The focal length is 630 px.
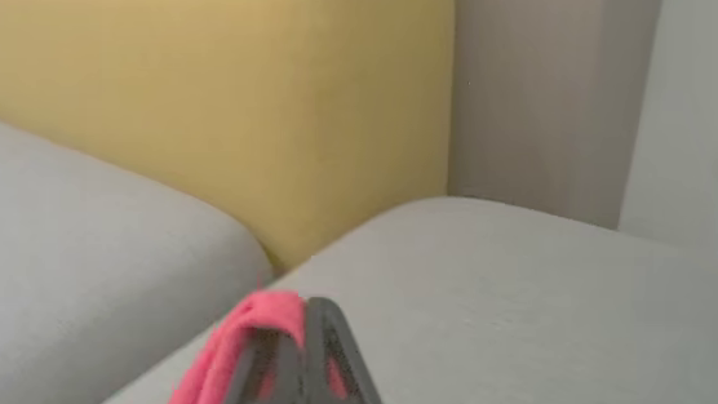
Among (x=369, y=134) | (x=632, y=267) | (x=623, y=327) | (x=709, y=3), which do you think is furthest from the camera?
(x=709, y=3)

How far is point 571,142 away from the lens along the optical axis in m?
0.877

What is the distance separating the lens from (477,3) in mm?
886

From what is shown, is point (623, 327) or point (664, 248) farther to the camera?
point (664, 248)

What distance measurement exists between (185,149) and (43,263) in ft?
0.905

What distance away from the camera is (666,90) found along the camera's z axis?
104.1cm

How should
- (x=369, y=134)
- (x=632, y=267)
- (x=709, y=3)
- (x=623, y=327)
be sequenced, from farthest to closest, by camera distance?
(x=709, y=3), (x=369, y=134), (x=632, y=267), (x=623, y=327)

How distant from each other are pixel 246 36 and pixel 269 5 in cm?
4.9

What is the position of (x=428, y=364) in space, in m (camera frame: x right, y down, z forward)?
(0.052, 0.123, 0.472)

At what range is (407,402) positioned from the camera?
43.5 centimetres

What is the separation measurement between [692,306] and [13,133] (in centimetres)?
102.7

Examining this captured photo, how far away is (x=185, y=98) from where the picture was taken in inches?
32.90

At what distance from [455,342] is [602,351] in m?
0.109

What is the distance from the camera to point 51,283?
2.085ft

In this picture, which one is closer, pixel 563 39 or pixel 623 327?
pixel 623 327

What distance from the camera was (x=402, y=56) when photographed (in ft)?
2.584

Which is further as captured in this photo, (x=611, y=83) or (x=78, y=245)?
(x=611, y=83)

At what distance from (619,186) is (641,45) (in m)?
0.241

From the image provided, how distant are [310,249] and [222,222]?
11.7 cm

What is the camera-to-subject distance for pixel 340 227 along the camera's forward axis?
0.801 metres

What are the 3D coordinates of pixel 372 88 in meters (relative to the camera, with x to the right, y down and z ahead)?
(0.014, -0.132, 0.763)

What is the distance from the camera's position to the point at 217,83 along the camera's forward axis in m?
0.784

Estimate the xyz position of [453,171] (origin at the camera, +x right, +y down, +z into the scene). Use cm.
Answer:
(14.5, -4.6, 100.6)
